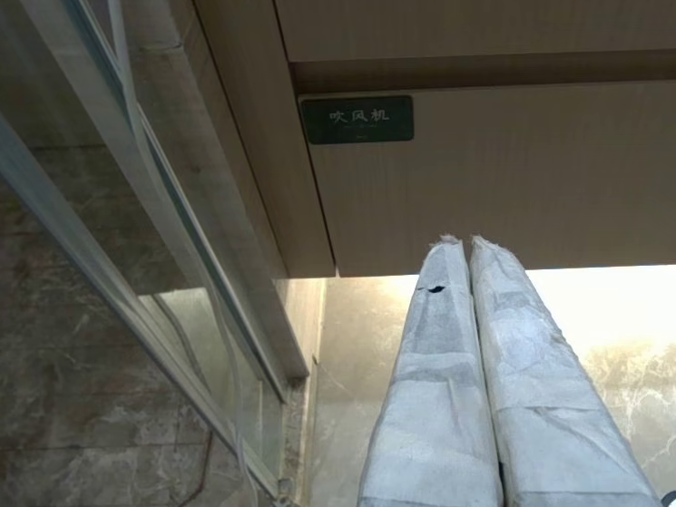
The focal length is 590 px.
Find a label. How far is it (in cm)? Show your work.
Pixel: (357, 119)
Opposite edges: (303, 122), (414, 118)
Apparent span = sqrt((414 - 303)**2 + (122 - 118)**2) = 111 px
Actual span ~ 10.4 cm
Depth = focal length * actual span / apparent span = 590 * 10.4 / 111 = 55.3 cm
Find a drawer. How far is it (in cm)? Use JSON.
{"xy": [650, 172], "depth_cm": 61.5}
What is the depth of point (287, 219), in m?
0.662
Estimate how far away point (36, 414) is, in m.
0.850
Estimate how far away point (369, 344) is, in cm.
95.4
